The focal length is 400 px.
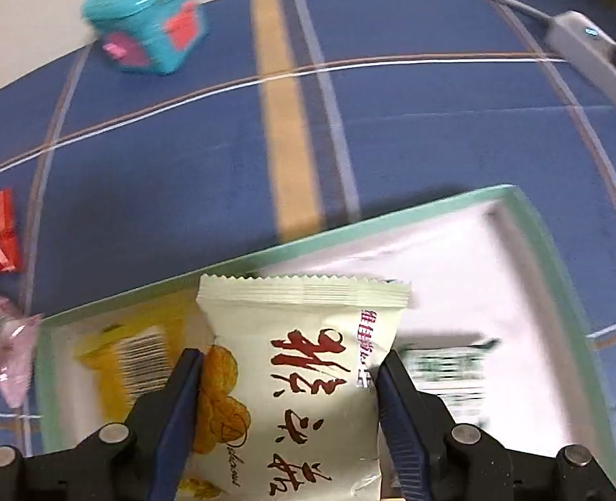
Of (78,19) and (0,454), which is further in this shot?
(78,19)

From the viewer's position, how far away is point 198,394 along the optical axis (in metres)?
0.100

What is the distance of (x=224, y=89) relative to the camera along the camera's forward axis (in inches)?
11.11

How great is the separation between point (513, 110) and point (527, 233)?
11.1 cm

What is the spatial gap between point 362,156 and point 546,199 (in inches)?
4.93

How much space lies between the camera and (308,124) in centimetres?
25.8

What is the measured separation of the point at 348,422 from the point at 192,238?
0.557 feet

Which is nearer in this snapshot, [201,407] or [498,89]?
[201,407]

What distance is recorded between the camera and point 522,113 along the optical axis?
9.83 inches

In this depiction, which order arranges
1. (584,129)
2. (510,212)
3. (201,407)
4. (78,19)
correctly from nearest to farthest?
(201,407) → (510,212) → (584,129) → (78,19)

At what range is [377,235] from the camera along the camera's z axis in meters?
0.208

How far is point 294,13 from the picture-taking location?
0.316 metres

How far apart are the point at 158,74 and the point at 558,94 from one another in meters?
0.336

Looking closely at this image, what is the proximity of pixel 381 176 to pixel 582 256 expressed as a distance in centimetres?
14.0

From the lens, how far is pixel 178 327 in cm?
18.3

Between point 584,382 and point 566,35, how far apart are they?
0.284 metres

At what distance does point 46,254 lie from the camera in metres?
0.245

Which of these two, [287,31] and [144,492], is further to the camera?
[287,31]

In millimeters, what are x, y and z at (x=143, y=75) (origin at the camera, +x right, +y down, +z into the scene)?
(-145, -157, 307)

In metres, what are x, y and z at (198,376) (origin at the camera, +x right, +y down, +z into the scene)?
(-0.030, 0.035, 0.102)

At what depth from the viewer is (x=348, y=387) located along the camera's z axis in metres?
0.099

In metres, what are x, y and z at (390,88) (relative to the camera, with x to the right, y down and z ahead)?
(0.061, -0.117, 0.265)

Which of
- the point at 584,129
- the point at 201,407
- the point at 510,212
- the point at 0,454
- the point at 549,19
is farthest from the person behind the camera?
the point at 549,19
